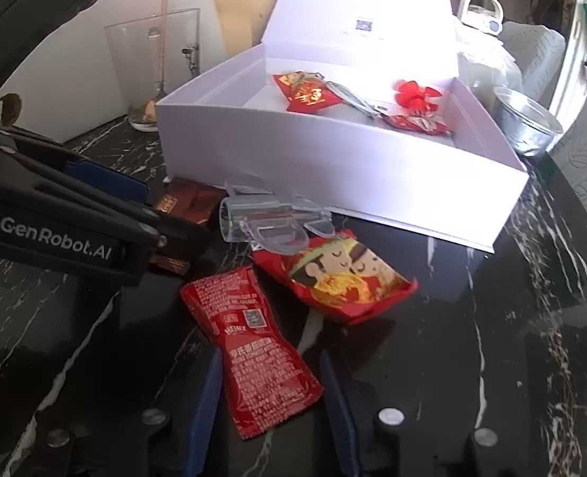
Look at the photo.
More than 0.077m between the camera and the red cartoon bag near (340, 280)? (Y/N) Y
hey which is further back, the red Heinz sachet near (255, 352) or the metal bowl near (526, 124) It's the metal bowl.
